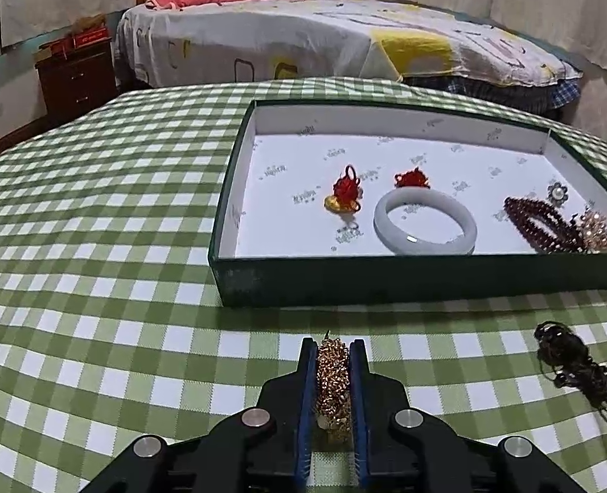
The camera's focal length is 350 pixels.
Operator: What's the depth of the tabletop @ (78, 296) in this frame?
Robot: 177mm
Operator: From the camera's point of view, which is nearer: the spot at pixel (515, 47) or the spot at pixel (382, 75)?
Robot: the spot at pixel (382, 75)
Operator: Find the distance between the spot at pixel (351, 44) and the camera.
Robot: 532mm
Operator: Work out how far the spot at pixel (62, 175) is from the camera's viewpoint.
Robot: 285mm
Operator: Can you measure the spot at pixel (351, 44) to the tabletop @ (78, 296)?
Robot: 560mm
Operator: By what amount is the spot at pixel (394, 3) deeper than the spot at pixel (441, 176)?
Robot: 1446mm
